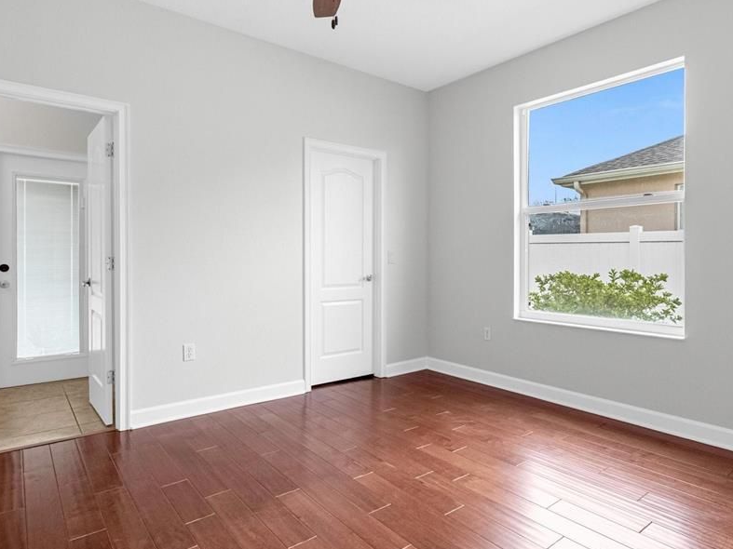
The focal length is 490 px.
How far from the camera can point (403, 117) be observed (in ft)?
16.1

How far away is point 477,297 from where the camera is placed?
180 inches

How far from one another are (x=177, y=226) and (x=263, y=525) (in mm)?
2225

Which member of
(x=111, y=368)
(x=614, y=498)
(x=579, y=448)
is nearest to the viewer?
(x=614, y=498)

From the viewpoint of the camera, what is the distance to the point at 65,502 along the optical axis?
249cm

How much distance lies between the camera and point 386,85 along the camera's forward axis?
4.77 metres

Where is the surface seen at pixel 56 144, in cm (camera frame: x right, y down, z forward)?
(-284, -120, 475)

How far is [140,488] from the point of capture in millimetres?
2594

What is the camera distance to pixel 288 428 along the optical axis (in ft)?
11.2

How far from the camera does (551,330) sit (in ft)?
12.8

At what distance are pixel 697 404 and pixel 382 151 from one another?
3.34 meters

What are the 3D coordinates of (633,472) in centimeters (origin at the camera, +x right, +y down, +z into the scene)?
(147, 109, 257)

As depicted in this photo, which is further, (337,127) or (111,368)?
(337,127)

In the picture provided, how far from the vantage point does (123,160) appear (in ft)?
11.2

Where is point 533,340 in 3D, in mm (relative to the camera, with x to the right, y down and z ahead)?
(1424, 558, 4045)

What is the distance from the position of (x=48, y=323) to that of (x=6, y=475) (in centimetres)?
240

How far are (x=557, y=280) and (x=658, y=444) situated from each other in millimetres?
1476

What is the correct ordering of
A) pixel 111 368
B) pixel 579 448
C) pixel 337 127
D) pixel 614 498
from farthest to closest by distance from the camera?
pixel 337 127 > pixel 111 368 > pixel 579 448 > pixel 614 498

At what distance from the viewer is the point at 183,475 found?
8.97ft

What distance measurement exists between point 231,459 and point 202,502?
508mm

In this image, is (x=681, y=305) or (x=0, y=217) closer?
(x=681, y=305)

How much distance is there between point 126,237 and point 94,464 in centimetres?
143

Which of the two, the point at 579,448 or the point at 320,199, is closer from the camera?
the point at 579,448
